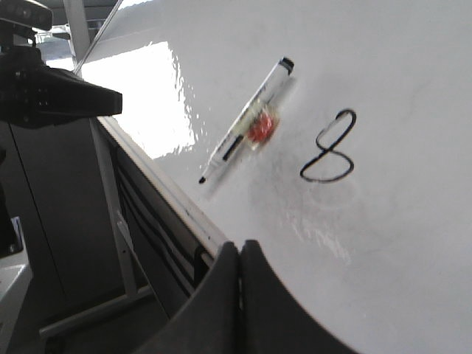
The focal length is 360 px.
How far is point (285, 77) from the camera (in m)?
0.347
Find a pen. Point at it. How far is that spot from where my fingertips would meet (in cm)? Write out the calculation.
Where the fingertips would meet: pixel (241, 267), depth ~ 11.7 cm
Pen: pixel (281, 71), depth ~ 34.4 cm
Ahead = object depth - fingertip depth = 34.4 - 11.7 = 22.7 cm
Right of the fingertips ~ 4.0 cm
Down from the fingertips ~ -12.4 cm
Distance = sqrt(ahead**2 + right**2 + down**2) = sqrt(22.7**2 + 4.0**2 + (-12.4)**2) = 26.2 cm
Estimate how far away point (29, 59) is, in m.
0.318
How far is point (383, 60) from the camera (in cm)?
28.5
